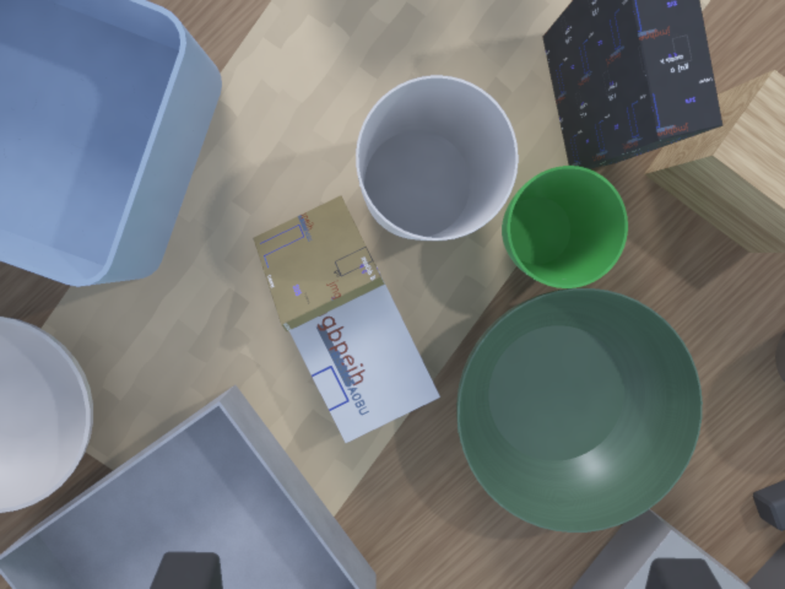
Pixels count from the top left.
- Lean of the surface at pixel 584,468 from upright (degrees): 49
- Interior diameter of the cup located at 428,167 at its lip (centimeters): 8.8
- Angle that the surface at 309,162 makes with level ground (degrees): 0
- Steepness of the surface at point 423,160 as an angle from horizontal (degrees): 0
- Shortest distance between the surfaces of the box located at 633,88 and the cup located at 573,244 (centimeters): 1.1
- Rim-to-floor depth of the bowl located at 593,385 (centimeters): 5.7
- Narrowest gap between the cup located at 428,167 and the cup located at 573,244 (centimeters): 1.6
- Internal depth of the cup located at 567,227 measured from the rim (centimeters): 7.5
